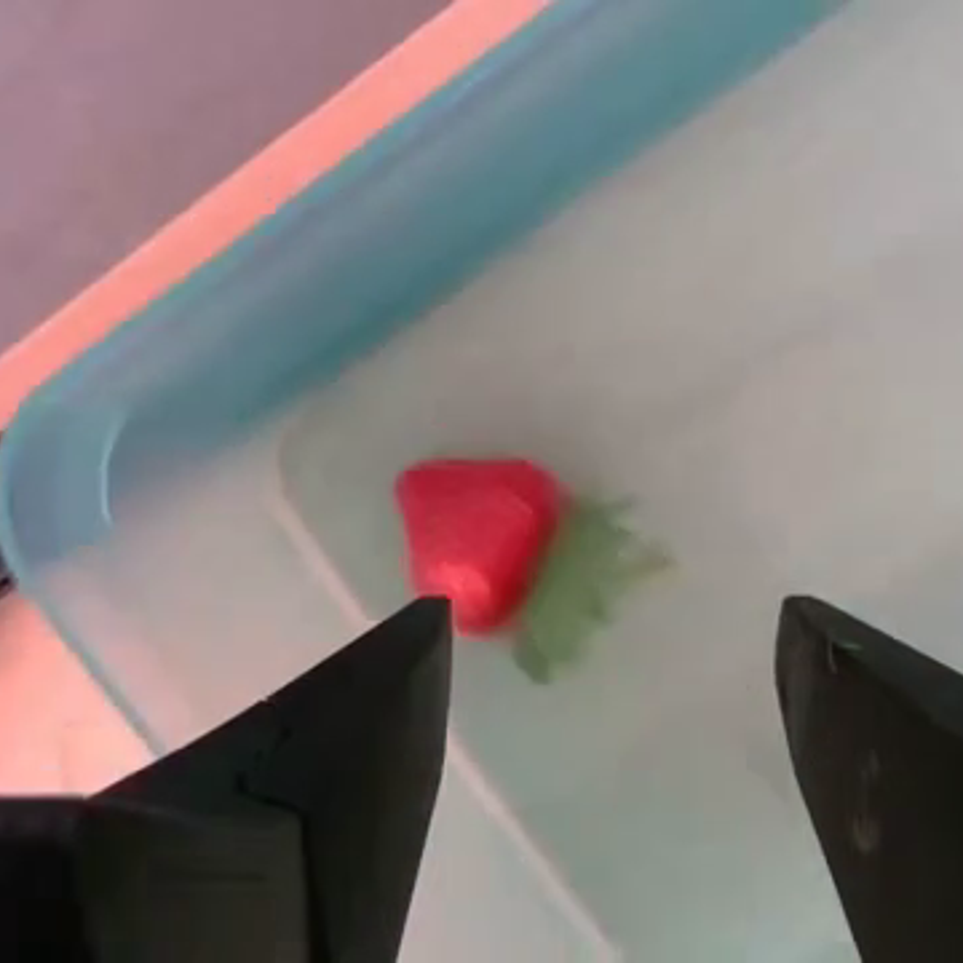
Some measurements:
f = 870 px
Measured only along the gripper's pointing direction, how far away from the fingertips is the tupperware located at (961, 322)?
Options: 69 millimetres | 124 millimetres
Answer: 69 millimetres
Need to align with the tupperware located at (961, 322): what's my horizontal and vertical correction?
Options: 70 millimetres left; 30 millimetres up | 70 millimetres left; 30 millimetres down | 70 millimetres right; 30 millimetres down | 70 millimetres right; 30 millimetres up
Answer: 70 millimetres right; 30 millimetres up
